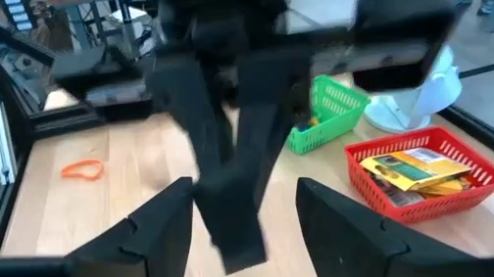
Query: Find the left/right offset of the red basket located at (421,167) relative to the tips of the gripper. Use metres.
Result: 0.237 to the right
Query: Determine if the end effector, advanced 0.15 m along its pointing direction, would still be short of the red basket located at (421,167). Reply YES or NO.
Result: YES
